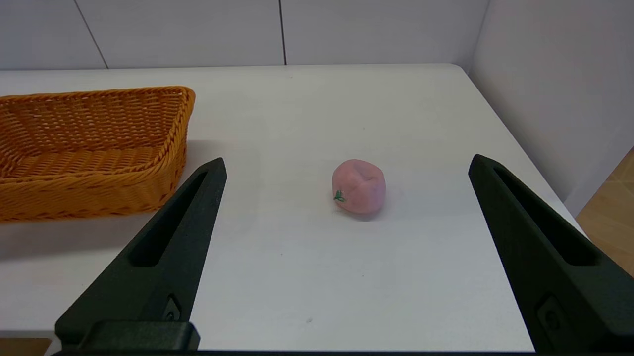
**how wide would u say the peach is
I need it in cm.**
The peach: about 6.0 cm.

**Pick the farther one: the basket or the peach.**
The basket.

